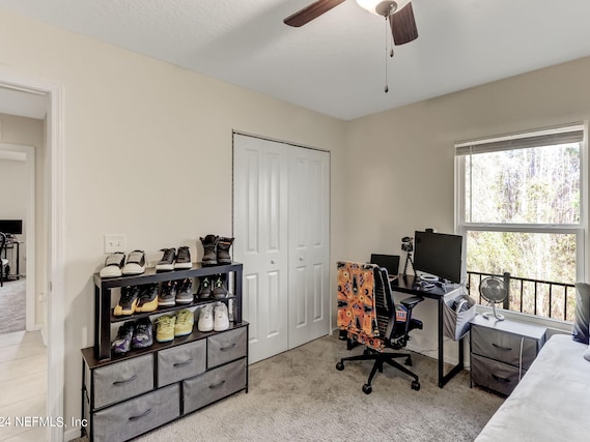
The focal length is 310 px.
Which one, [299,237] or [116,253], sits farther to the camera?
[299,237]

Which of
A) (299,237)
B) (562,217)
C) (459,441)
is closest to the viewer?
(459,441)

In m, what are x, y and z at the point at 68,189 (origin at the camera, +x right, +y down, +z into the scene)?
(-1.40, -0.19, 1.94)

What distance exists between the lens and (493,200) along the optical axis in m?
2.61

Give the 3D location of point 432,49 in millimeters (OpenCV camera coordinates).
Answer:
(936, -1165, 2034)

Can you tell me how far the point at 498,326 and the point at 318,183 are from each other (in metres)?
2.11

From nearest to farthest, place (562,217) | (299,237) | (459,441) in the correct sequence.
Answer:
(459,441), (562,217), (299,237)

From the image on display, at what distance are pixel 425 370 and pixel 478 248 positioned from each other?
1.19 metres

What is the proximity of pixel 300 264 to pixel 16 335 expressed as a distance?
3.28m

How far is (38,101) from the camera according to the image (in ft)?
9.56

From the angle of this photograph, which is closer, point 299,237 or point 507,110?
point 507,110

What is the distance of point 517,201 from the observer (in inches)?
97.2

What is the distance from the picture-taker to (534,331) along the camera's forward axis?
7.20 ft

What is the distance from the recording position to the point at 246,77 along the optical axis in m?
2.53

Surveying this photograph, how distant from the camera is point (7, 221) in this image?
6.54 m

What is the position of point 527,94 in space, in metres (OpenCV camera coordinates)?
(1.84, -1.00, 2.35)

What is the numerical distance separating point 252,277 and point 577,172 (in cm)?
271

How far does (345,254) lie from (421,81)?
203 centimetres

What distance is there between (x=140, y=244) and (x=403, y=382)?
2.33 metres

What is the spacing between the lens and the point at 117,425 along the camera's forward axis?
70.8 inches

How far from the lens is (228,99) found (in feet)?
8.75

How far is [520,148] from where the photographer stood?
243cm
